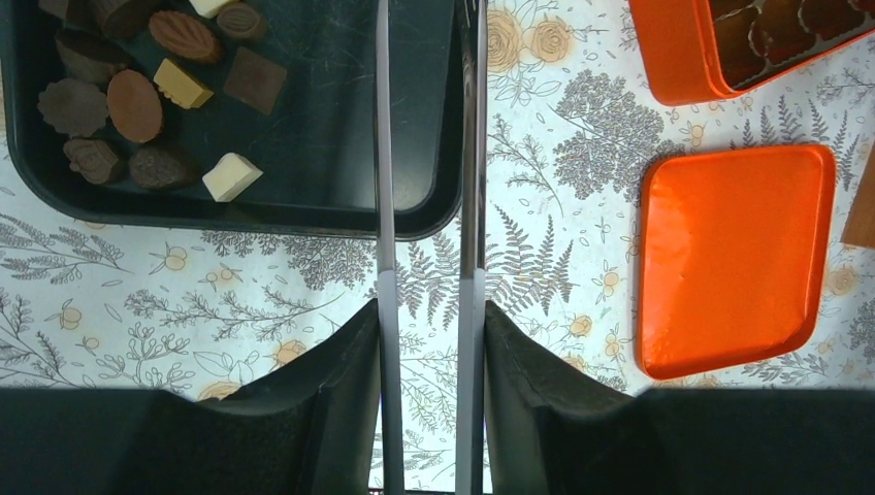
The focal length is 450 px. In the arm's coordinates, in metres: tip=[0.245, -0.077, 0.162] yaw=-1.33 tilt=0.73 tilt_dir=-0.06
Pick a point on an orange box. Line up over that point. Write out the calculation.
Orange box: at (737, 205)
Spot straight below the gripper: (376, 239)
Error right in the image ≈ 0.295 m
Error up in the image ≈ 0.020 m
Image right, in the arm's axes = (cos(yaw), sin(yaw)) = (cos(-1.33), sin(-1.33)) = (0.238, -0.971)
Image up, in the arm's axes = (-sin(yaw), cos(yaw)) = (0.971, 0.238)
Move = error right × image right + error up × image up = 0.295 × (0.238, -0.971) + 0.020 × (0.971, 0.238) = (0.090, -0.282) m
Goal = tip + move = (0.245, -0.077) + (0.090, -0.282) = (0.335, -0.359) m
Length of the move = √(0.090² + (-0.282)²) = 0.296 m
Lined up before the move (within 0.02 m)? 0.296 ≥ 0.02, so no
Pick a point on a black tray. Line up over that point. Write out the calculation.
Black tray: at (308, 143)
Spot straight below the gripper: (376, 239)
Error right in the image ≈ -0.041 m
Error up in the image ≈ 0.062 m
Image right, in the arm's axes = (cos(yaw), sin(yaw)) = (cos(-1.33), sin(-1.33)) = (0.238, -0.971)
Image up, in the arm's axes = (-sin(yaw), cos(yaw)) = (0.971, 0.238)
Move = error right × image right + error up × image up = -0.041 × (0.238, -0.971) + 0.062 × (0.971, 0.238) = (0.050, 0.055) m
Goal = tip + move = (0.245, -0.077) + (0.050, 0.055) = (0.295, -0.022) m
Length of the move = √(0.050² + 0.055²) = 0.074 m
Lined up before the move (within 0.02 m)? 0.074 ≥ 0.02, so no
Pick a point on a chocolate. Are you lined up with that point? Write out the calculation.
Chocolate: at (256, 77)
Spot straight below the gripper: (376, 239)
Error right in the image ≈ -0.067 m
Error up in the image ≈ 0.097 m
Image right, in the arm's axes = (cos(yaw), sin(yaw)) = (cos(-1.33), sin(-1.33)) = (0.238, -0.971)
Image up, in the arm's axes = (-sin(yaw), cos(yaw)) = (0.971, 0.238)
Move = error right × image right + error up × image up = -0.067 × (0.238, -0.971) + 0.097 × (0.971, 0.238) = (0.078, 0.088) m
Goal = tip + move = (0.245, -0.077) + (0.078, 0.088) = (0.323, 0.011) m
Length of the move = √(0.078² + 0.088²) = 0.118 m
Lined up (within 0.02 m)? 0.118 ≥ 0.02, so no
